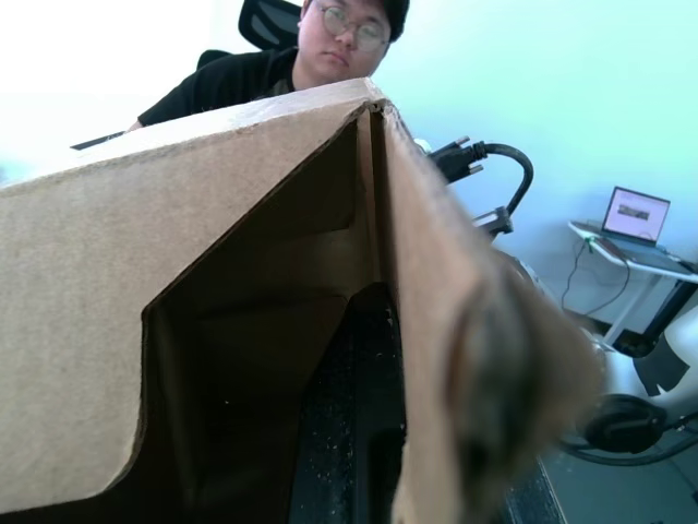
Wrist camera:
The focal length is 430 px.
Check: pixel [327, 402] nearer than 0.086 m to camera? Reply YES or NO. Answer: YES
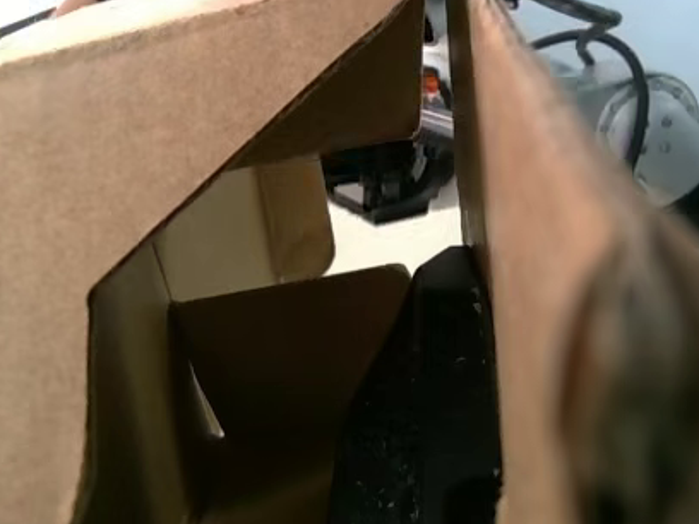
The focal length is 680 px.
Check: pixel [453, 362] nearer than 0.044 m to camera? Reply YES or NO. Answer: NO
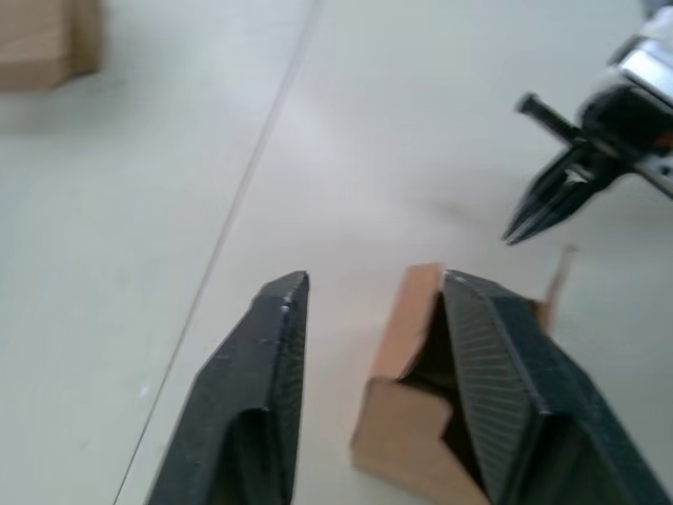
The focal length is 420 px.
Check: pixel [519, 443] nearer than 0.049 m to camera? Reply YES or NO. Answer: NO
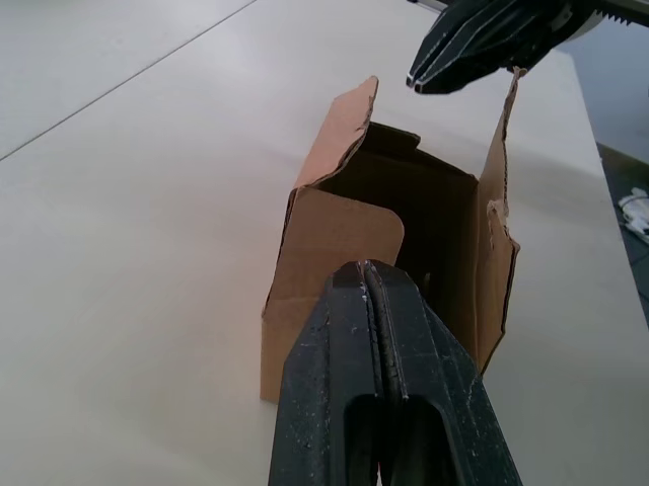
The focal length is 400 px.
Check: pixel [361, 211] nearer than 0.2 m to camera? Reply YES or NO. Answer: YES
